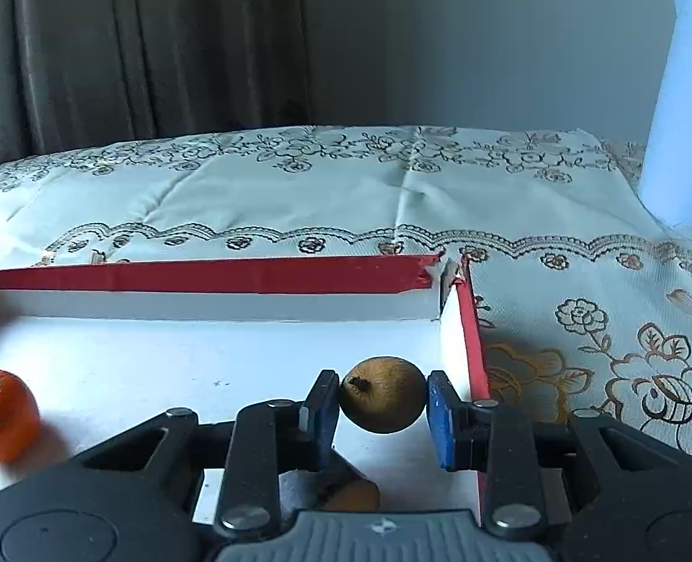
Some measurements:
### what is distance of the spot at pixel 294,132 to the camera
Roughly 49.6 cm from the viewpoint.

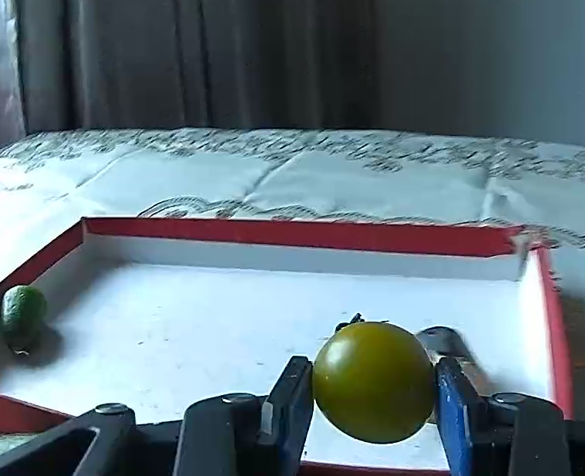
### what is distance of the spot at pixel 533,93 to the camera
Roughly 109.9 cm from the viewpoint.

